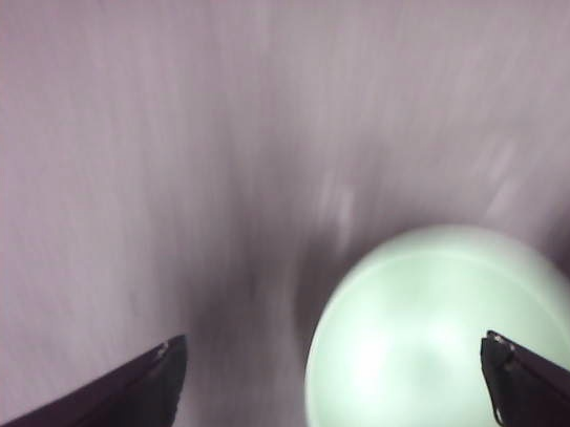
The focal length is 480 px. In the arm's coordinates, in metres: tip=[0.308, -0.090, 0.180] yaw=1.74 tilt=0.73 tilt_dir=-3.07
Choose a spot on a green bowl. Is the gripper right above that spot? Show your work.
Green bowl: pixel (433, 358)
Where the gripper would land: (318, 386)
Gap right in the image: about 0.075 m
Gap up in the image: about 0.024 m
Image right, in the arm's axes = (cos(yaw), sin(yaw)) = (cos(1.74), sin(1.74)) = (-0.168, 0.986)
Image up, in the arm's axes = (-sin(yaw), cos(yaw)) = (-0.986, -0.168)
Move = gap right * image right + gap up * image up = 0.075 * (-0.168, 0.986) + 0.024 * (-0.986, -0.168) = (-0.036, 0.070) m
Goal = tip + move = (0.308, -0.090) + (-0.036, 0.070) = (0.272, -0.020) m
Distance to move = sqrt((-0.036)^2 + 0.070^2) = 0.079 m
Lined up (within 0.02 m)? 0.079 >= 0.02, so no
